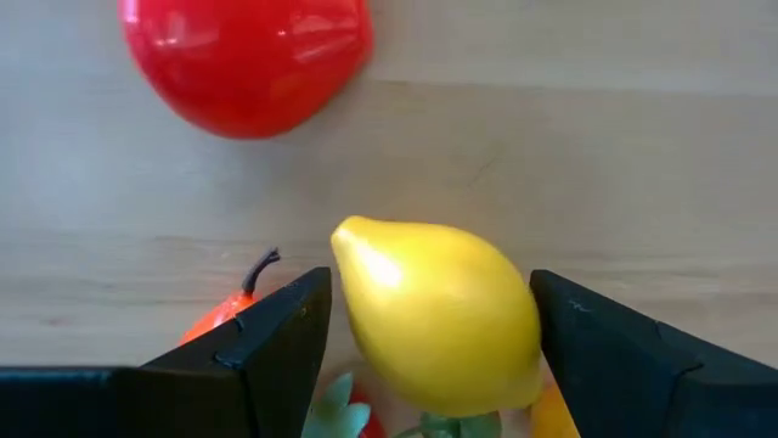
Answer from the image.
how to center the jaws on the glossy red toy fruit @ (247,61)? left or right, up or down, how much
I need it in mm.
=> Go 41 mm left and 59 mm up.
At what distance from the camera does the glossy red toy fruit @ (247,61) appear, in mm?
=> 84 mm, roughly.
